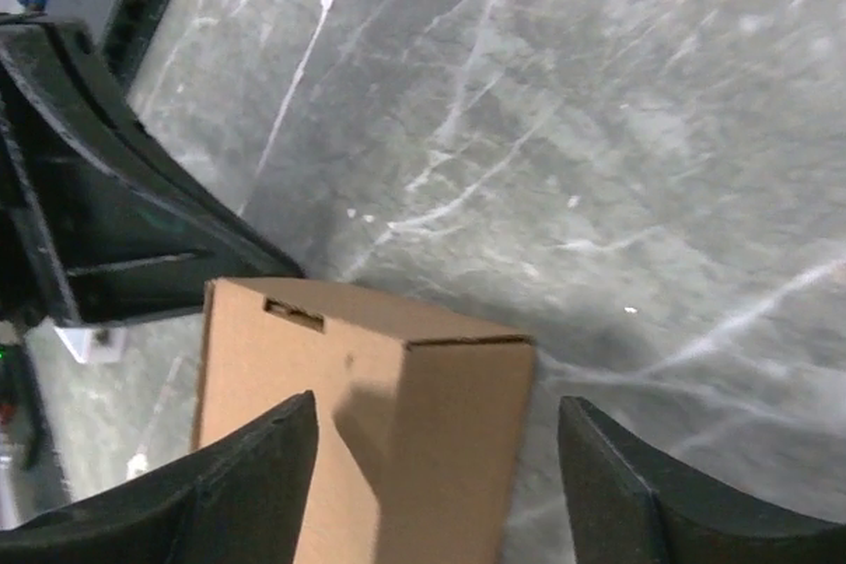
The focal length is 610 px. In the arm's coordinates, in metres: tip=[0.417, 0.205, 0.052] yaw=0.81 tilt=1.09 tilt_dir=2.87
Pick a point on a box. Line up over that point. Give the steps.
Box: at (415, 371)
Where the gripper would land: (438, 409)
Offset right in the picture ≈ 0.002 m
Offset up in the picture ≈ 0.010 m
Picture right, in the arm's axes = (cos(yaw), sin(yaw)) = (cos(0.81), sin(0.81)) = (0.689, 0.724)
Picture up, in the arm's axes = (-sin(yaw), cos(yaw)) = (-0.724, 0.689)
Move = offset right · picture right + offset up · picture up = 0.002 · (0.689, 0.724) + 0.010 · (-0.724, 0.689) = (-0.006, 0.008) m
Target = tip + move = (0.417, 0.205) + (-0.006, 0.008) = (0.411, 0.213) m
Length of the move = √((-0.006)² + 0.008²) = 0.010 m
Lined up before the move (within 0.02 m)? 0.010 < 0.02, so yes
